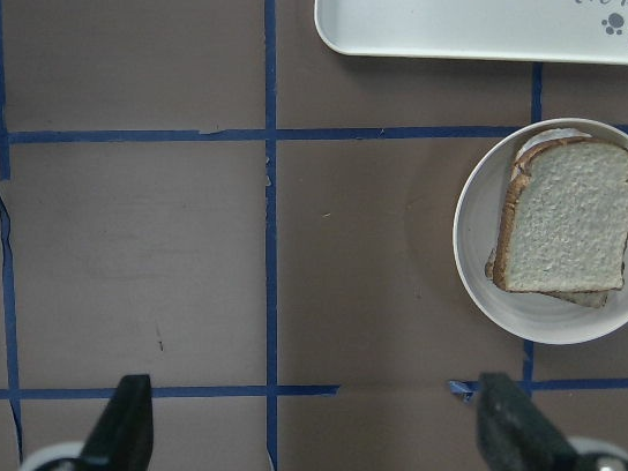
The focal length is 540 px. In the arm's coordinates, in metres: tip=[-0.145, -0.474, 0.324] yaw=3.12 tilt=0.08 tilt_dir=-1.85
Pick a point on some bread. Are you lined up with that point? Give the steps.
Bread: at (569, 202)
Going straight down, the gripper lands at: (278, 246)
Gap right in the picture ≈ 0.241 m
Gap up in the picture ≈ 0.038 m
Picture right, in the arm's axes = (cos(yaw), sin(yaw)) = (cos(3.12), sin(3.12)) = (-1.000, 0.022)
Picture up, in the arm's axes = (-sin(yaw), cos(yaw)) = (-0.022, -1.000)
Move = gap right × picture right + gap up × picture up = 0.241 × (-1.000, 0.022) + 0.038 × (-0.022, -1.000) = (-0.242, -0.033) m
New position = tip + move = (-0.145, -0.474) + (-0.242, -0.033) = (-0.387, -0.507) m
Distance to move = √((-0.242)² + (-0.033)²) = 0.244 m
Lined up (within 0.02 m)? 0.244 ≥ 0.02, so no
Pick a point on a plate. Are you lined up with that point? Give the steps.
Plate: at (538, 318)
Going straight down, the gripper lands at: (278, 246)
Gap right in the picture ≈ 0.236 m
Gap up in the picture ≈ -0.069 m
Picture right, in the arm's axes = (cos(yaw), sin(yaw)) = (cos(3.12), sin(3.12)) = (-1.000, 0.022)
Picture up, in the arm's axes = (-sin(yaw), cos(yaw)) = (-0.022, -1.000)
Move = gap right × picture right + gap up × picture up = 0.236 × (-1.000, 0.022) + (-0.069) × (-0.022, -1.000) = (-0.234, 0.074) m
New position = tip + move = (-0.145, -0.474) + (-0.234, 0.074) = (-0.379, -0.400) m
Distance to move = √((-0.234)² + 0.074²) = 0.245 m
Lined up (within 0.02 m)? 0.245 ≥ 0.02, so no
